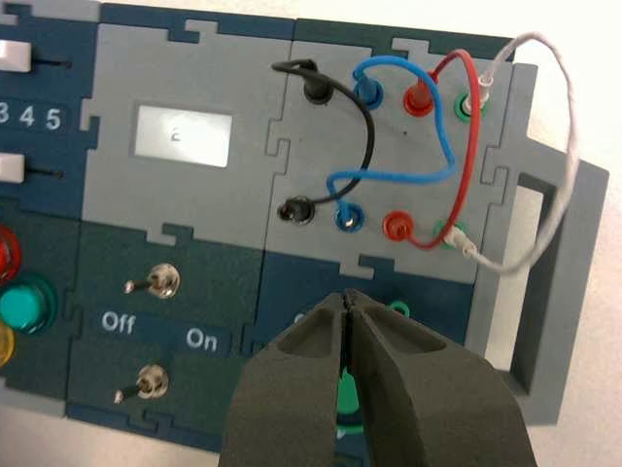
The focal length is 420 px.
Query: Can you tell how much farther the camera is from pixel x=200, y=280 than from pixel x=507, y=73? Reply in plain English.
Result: Something like 2.9 cm.
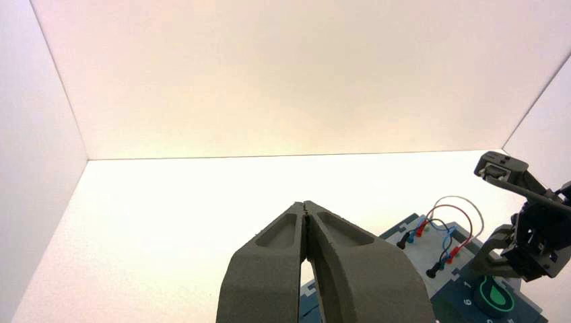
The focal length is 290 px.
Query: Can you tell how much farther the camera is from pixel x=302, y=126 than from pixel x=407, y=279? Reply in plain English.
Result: Something like 60.5 cm.
